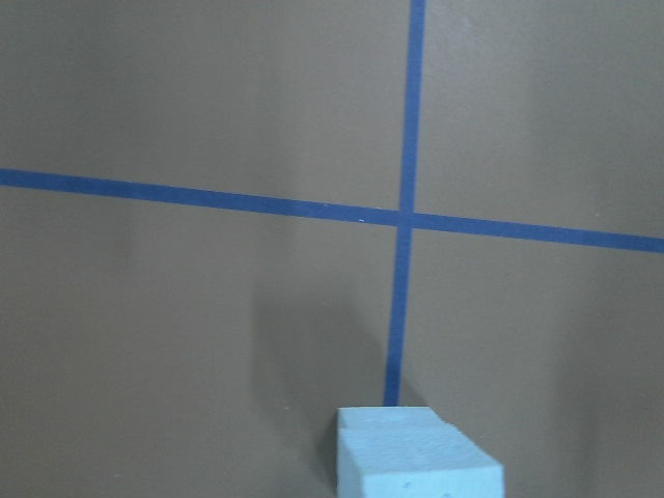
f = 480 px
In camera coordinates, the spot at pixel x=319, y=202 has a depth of 11.7 in.
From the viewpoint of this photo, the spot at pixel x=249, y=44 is 11.6 in away.
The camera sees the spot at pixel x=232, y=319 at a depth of 11.5 in.
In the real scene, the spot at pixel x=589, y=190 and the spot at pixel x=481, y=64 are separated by 4.3 in, point to point.
